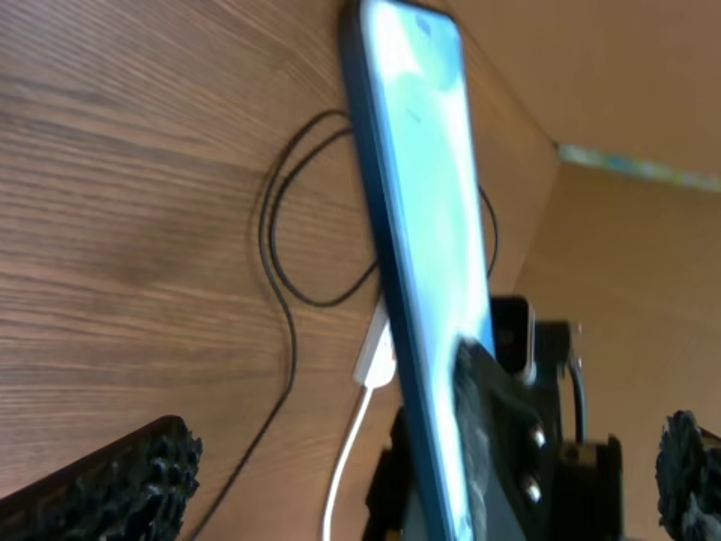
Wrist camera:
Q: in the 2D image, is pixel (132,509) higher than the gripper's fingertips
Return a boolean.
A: false
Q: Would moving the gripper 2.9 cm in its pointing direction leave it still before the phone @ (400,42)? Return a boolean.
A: true
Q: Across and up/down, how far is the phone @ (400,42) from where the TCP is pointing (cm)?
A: 1 left, 7 up
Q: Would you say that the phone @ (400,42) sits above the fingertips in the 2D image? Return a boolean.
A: true
